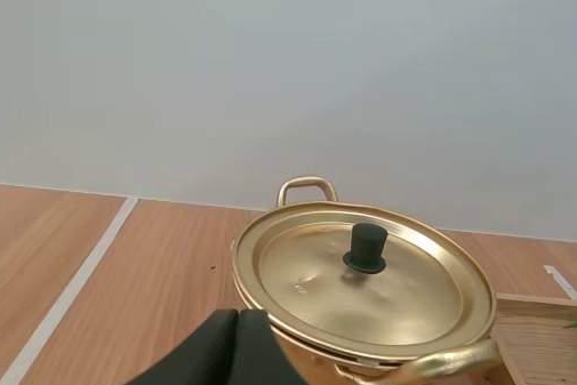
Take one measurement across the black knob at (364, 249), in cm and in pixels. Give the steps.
Physical size ≈ 3.2 cm
Edge pixels: (363, 273), (367, 223)
Size in the image = sqrt((367 - 363)^2 + (273 - 223)^2) = 50 px
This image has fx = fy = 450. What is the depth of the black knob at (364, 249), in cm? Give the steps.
Distance = focal length * physical size / size in the image = 450 * 3.2 / 50 = 28.8 cm
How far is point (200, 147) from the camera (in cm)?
46.3
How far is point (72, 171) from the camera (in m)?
0.477
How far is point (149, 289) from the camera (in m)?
0.361
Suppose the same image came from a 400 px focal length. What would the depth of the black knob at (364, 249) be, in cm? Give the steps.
Distance = focal length * physical size / size in the image = 400 * 3.2 / 50 = 25.6 cm
